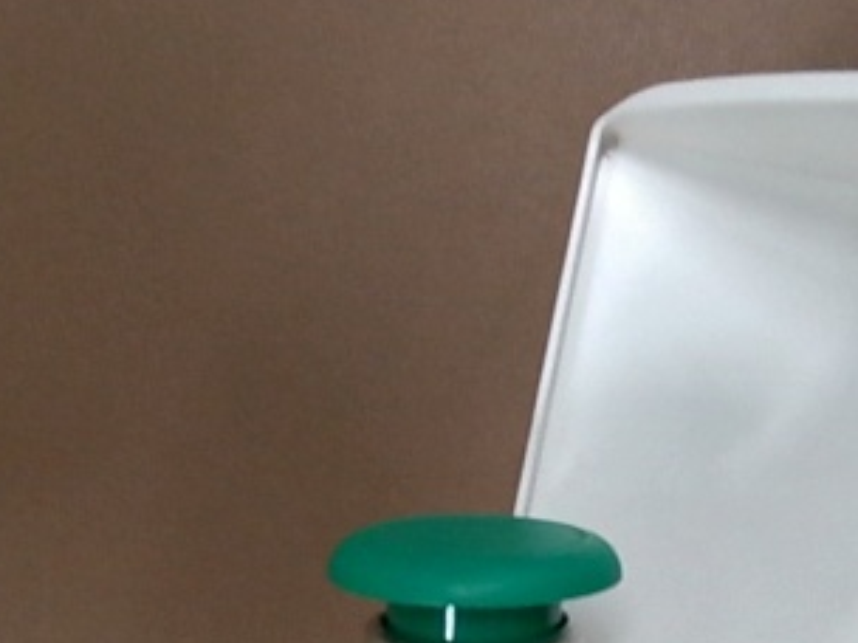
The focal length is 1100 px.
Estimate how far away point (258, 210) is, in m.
0.291
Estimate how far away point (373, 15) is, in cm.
29.0
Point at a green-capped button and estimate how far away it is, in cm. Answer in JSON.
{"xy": [469, 582], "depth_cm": 13.3}
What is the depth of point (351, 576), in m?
0.139
